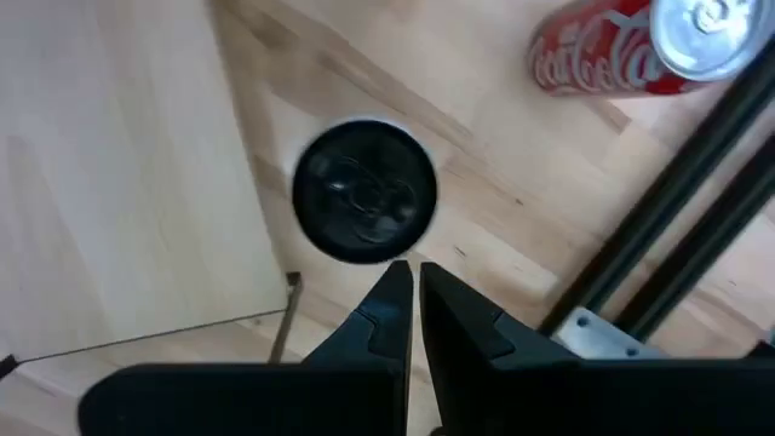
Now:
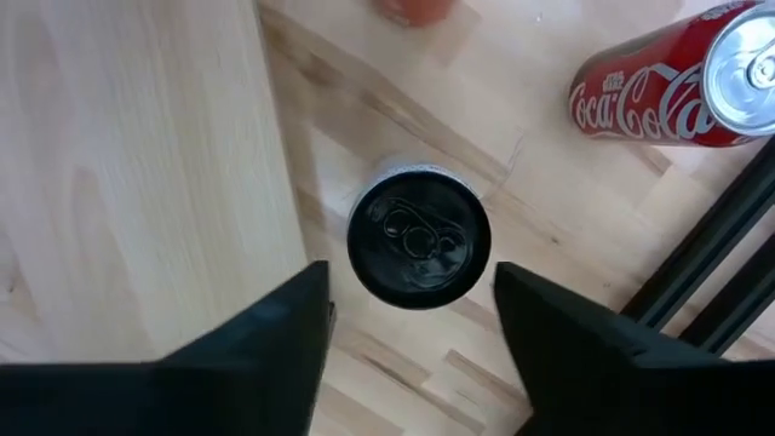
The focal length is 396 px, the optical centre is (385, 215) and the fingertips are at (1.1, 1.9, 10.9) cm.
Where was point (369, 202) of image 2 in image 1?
[312, 155]
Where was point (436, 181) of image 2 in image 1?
[381, 130]
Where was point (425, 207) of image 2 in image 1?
[371, 159]
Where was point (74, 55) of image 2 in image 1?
out of view
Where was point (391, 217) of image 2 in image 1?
[336, 170]
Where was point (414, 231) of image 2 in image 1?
[360, 185]
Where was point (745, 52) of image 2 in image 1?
out of view
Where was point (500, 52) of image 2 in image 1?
[460, 8]
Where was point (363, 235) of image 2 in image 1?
[308, 190]
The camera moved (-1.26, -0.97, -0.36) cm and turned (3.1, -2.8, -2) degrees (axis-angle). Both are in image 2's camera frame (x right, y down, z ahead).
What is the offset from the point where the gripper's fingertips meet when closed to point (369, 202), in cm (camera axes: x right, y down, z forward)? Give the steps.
Same point in image 1: (312, 155)
Lens distortion: small
With the camera's turn undone = (312, 155) rotated by (-3.1, 2.8, 2) degrees = (334, 175)
Shift in x = 334 - 369 = -35 px
Pixels from centre = 334 - 385 = -51 px
Depth = (focal length * move right - pixels from centre * move ahead) / shift = (396 * (-1.26) - (-51) * (-0.36)) / (-35) = (-498.96 - 18.36) / (-35) = -517.32 / (-35) = 14.8 cm
Right of the camera = (x - centre x) * depth / focal length = (369 - 385) * 14.8 / 396 = -0.6 cm
Down from the camera = (y - centre y) * depth / focal length = (202 - 215) * 14.8 / 396 = -0.5 cm
Offset = (right, down, depth) - fingertips = (-0.6, -0.5, 14.8) - (1.1, 1.9, 10.9) = (-1.7, -2.4, 3.9) cm
If I closed now, would that point be between the fingertips? no
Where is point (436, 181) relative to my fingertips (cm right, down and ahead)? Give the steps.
Same point in image 1: (381, 130)
Lens distortion: small
With the camera's turn undone = (381, 130) rotated by (-3.1, 2.8, 2) degrees = (403, 152)
Shift in x = 403 - 436 = -33 px
Pixels from centre = 403 - 385 = 18 px
Depth = (focal length * move right - pixels from centre * move ahead) / shift = (396 * (-1.26) - 18 * (-0.36)) / (-33) = (-498.96 - (-6.48)) / (-33) = -492.48 / (-33) = 14.9 cm
Right of the camera = (x - centre x) * depth / focal length = (436 - 385) * 14.9 / 396 = 1.9 cm
Down from the camera = (y - centre y) * depth / focal length = (181 - 215) * 14.9 / 396 = -1.3 cm
Offset = (right, down, depth) - fingertips = (1.9, -1.3, 14.9) - (1.1, 1.9, 10.9) = (0.8, -3.2, 4.0) cm
If I closed now, would that point be between the fingertips? no
